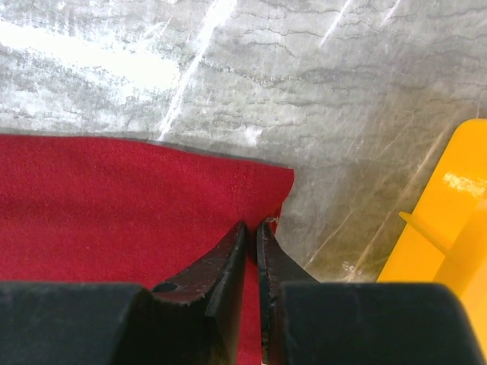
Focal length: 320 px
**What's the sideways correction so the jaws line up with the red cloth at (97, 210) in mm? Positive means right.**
-72

